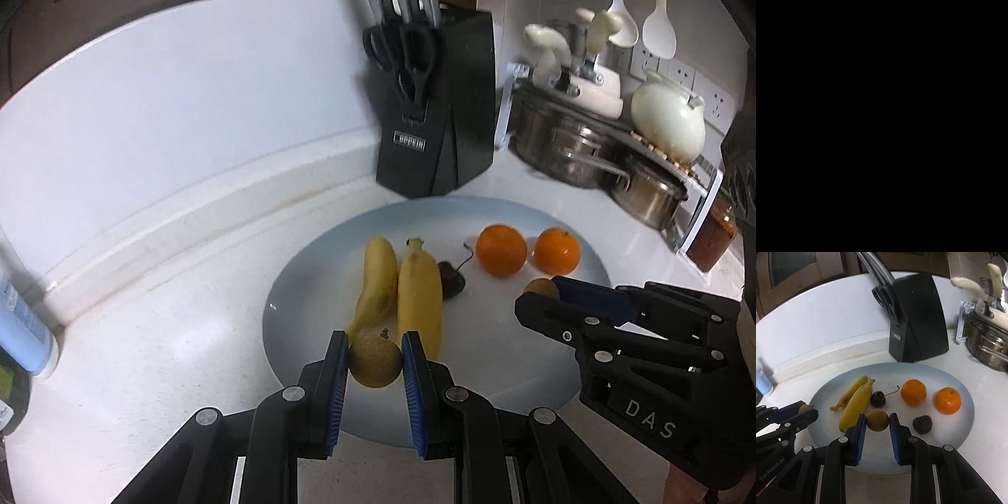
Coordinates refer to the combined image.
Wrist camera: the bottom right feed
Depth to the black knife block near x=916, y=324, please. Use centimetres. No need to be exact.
24
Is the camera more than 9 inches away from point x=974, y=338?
Yep
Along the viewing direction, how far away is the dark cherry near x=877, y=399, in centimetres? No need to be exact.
20
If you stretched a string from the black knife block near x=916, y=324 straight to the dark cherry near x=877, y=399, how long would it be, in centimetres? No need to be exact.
18
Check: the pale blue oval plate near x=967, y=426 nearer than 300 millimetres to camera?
Yep
